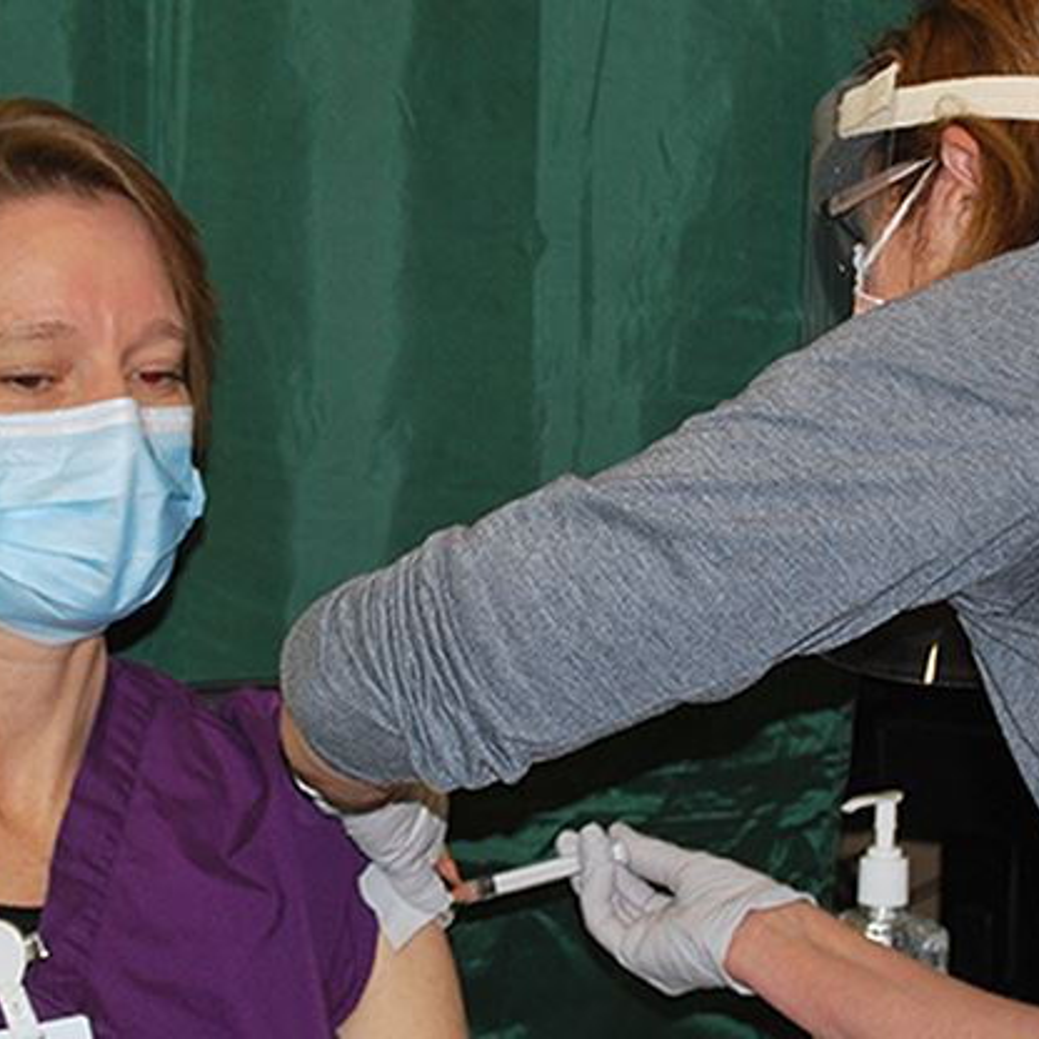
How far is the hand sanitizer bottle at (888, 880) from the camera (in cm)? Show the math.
Endpoints: (882, 791), (939, 971)
Actual size: about 14.7 cm
Size in pixels = sqrt((939 - 882)^2 + (971 - 791)^2) = 189 px
Focal length: about 2200 px
Depth = focal length * actual size / size in pixels = 2200 * 14.7 / 189 = 171.1 cm
